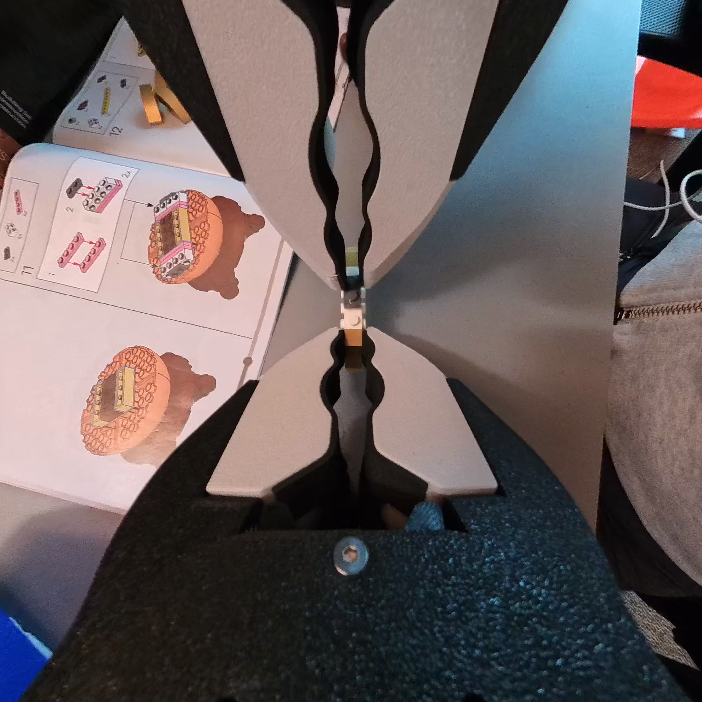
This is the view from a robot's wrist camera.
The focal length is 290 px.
Distance of the small lego strip located at <353, 321> from camera < 5 cm? -> Nope
Distance of the grey table located at <474, 304> from camera < 12 cm? -> Nope
Distance of the spot at pixel <505, 146> from camera < 50 cm? -> Yep
Distance of the open instruction booklet located at <125, 311> from camera < 30 cm? -> Yep
Distance of the spot at pixel <26, 79> from camera < 10 cm? -> Nope
Distance of the spot at pixel <548, 94> from camera < 10 cm? -> Nope
